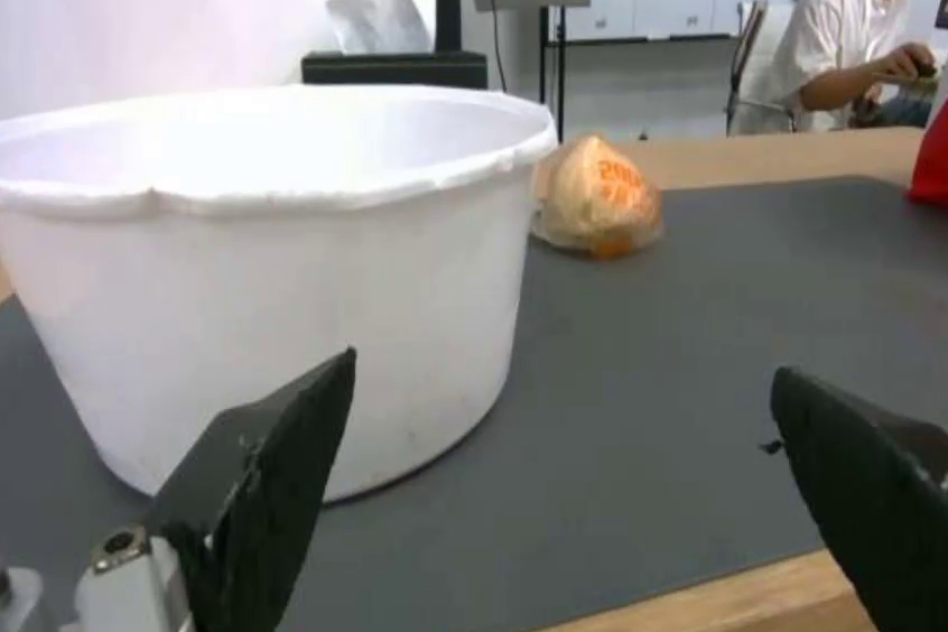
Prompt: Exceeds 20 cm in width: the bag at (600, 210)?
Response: no

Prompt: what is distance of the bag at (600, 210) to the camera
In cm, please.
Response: about 38.0 cm

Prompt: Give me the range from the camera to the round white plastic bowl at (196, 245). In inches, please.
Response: about 5.5 in

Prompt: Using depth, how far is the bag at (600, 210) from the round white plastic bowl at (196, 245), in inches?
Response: about 11.2 in

